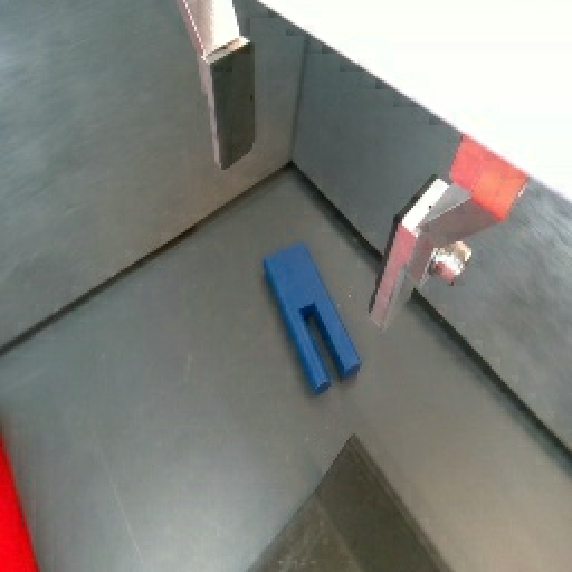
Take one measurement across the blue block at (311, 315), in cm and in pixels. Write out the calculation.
Actual size ≈ 3.8 cm
Edge pixels: (289, 326), (334, 305)
Size in the image = √((334 − 289)² + (326 − 305)²) = 50 px
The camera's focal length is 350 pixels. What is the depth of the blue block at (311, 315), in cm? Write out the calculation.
Depth = focal length × actual size ÷ size in the image = 350 × 3.8 ÷ 50 = 26.6 cm
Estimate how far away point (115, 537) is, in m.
0.215
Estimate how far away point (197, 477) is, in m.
0.233
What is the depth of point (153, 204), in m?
0.312
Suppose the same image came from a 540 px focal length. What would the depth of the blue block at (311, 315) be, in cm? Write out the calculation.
Depth = focal length × actual size ÷ size in the image = 540 × 3.8 ÷ 50 = 41.0 cm
